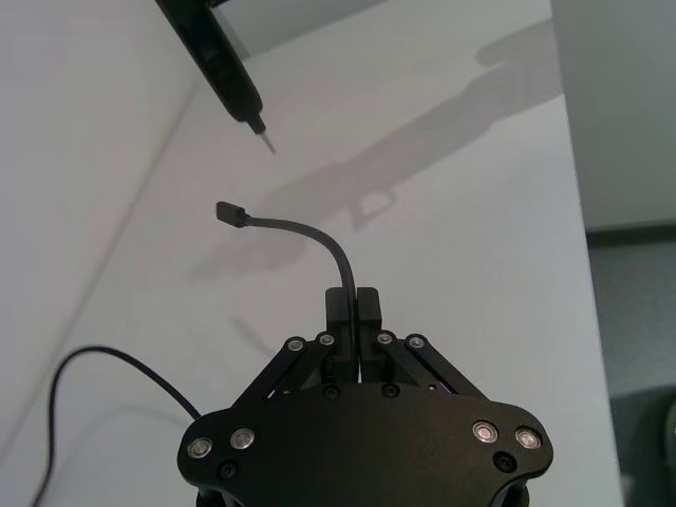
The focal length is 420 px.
Prompt: The spot at pixel column 125, row 44 or the spot at pixel column 461, row 64, which one's closer?
Response: The spot at pixel column 461, row 64

Prompt: which is deeper the spot at pixel column 83, row 288 or the spot at pixel column 222, row 389
Response: The spot at pixel column 83, row 288

Prompt: How far do you reckon the spot at pixel column 83, row 288 is from the spot at pixel column 461, row 64, in inches? A rough figure will do. Write numbers in words.
Response: Twenty-one inches

Prompt: which is nearer, the spot at pixel column 511, row 95 or the spot at pixel column 486, row 320
Response: The spot at pixel column 486, row 320

Prompt: At what distance from the camera does the spot at pixel column 67, row 98 appear, in inches? A rough figure will do. Write numbers in words.
Response: Twenty-one inches

